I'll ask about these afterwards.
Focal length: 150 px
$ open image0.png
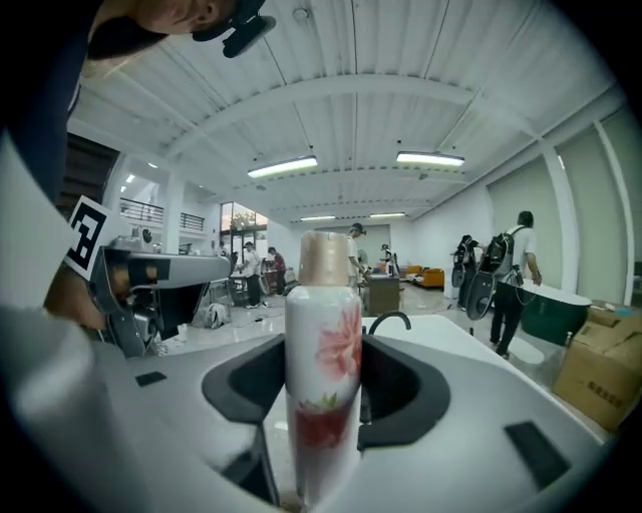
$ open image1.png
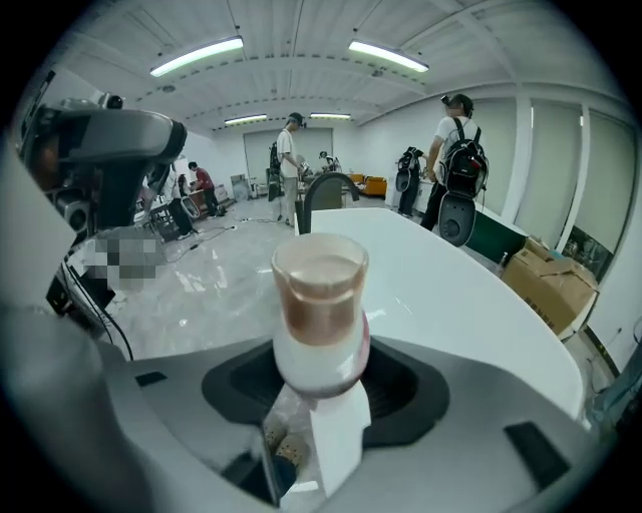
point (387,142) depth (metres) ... 3.77
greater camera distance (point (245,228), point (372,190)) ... point (372,190)
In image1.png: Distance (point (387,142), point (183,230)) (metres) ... 5.87
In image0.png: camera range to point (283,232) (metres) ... 6.13
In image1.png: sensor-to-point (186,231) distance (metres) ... 2.49
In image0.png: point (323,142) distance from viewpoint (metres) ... 2.08
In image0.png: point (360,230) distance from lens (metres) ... 2.58
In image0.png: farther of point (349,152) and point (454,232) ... point (454,232)
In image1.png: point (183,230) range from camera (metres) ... 2.42
